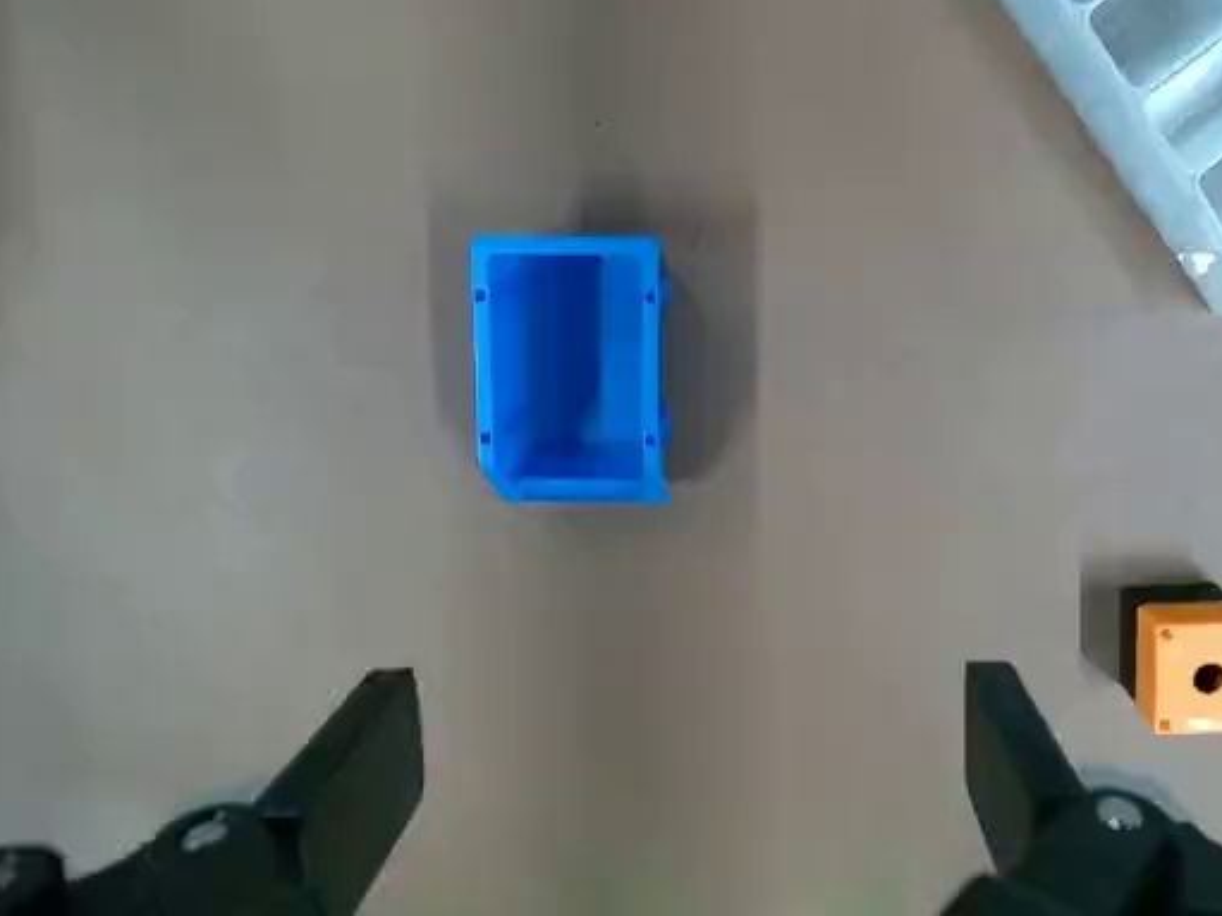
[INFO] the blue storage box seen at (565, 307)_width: 0.113 metres
